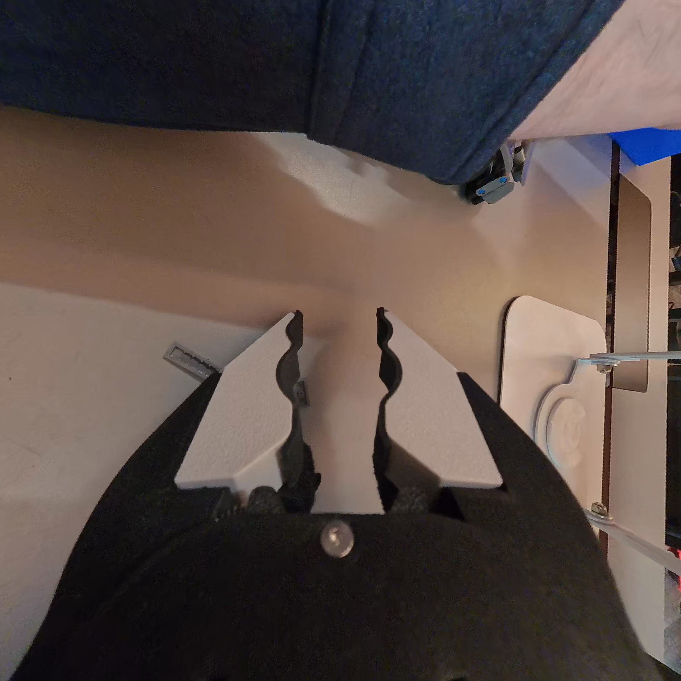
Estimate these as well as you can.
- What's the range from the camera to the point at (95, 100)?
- 7.3 centimeters
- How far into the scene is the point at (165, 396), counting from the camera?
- 12.8 centimeters
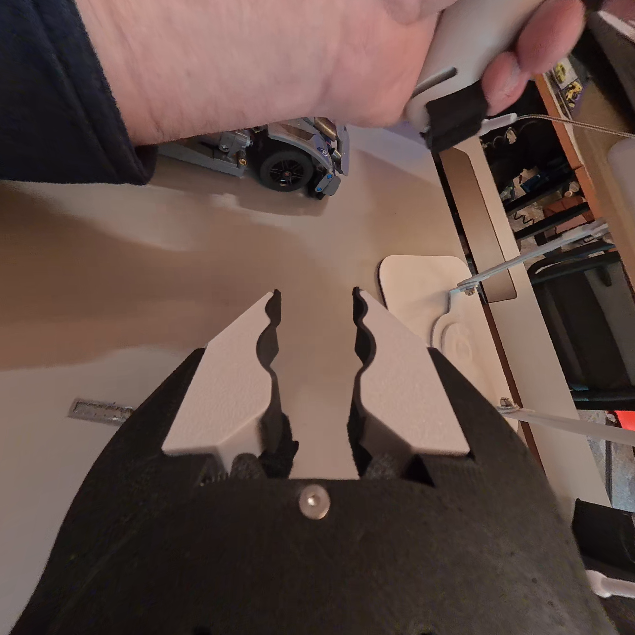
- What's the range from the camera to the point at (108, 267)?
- 15.3 centimeters
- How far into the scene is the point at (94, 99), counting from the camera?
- 6.8 centimeters
